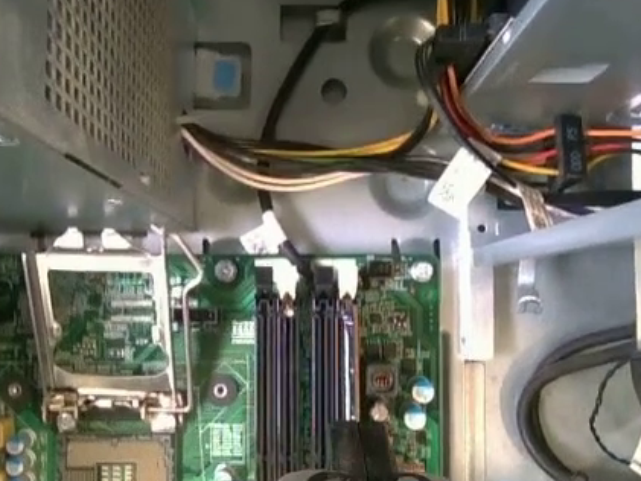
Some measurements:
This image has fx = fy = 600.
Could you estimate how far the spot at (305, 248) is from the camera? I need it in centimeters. 23.2 centimeters
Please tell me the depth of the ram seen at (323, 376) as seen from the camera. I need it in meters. 0.212 meters
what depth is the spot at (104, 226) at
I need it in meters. 0.190 meters
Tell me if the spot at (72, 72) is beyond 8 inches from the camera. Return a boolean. false
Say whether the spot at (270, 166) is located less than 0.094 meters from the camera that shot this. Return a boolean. false
